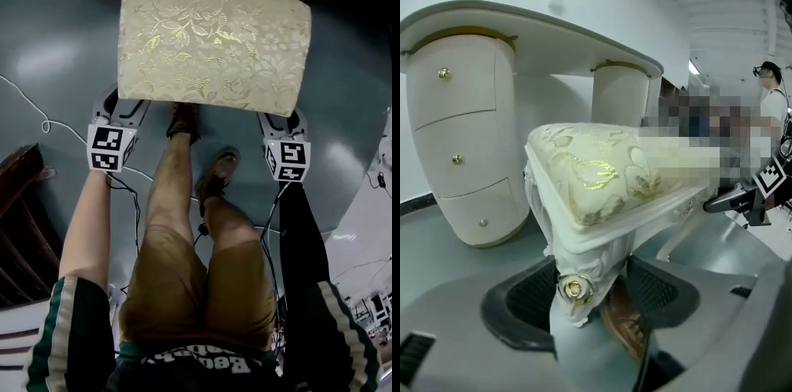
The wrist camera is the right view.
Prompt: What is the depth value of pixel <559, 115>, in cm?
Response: approximately 80.2 cm

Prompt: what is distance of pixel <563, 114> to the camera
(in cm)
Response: approximately 81.5 cm

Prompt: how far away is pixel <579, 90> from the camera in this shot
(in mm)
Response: approximately 772 mm

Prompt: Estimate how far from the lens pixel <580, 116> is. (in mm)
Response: approximately 889 mm

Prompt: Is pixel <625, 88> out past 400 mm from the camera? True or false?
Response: true

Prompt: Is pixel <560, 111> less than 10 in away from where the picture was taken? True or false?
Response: false

